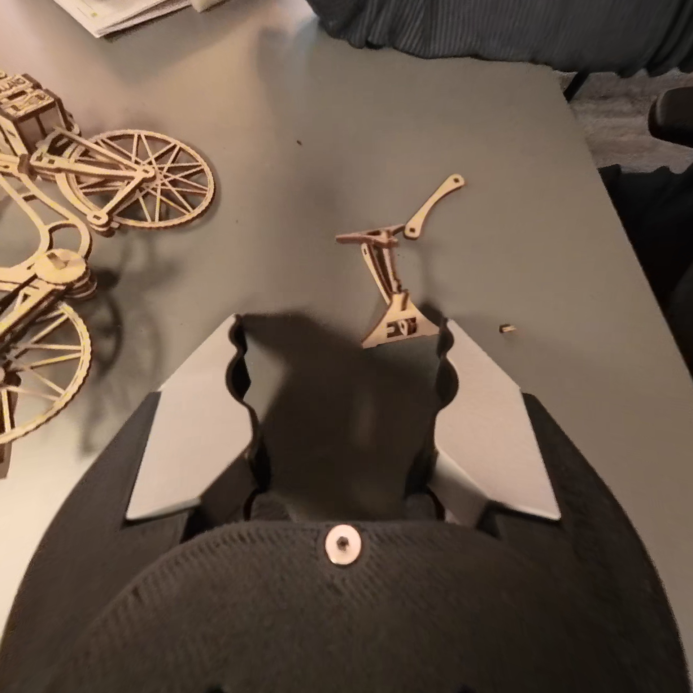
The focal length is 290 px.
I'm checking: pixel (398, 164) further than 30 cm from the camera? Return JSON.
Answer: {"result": false}
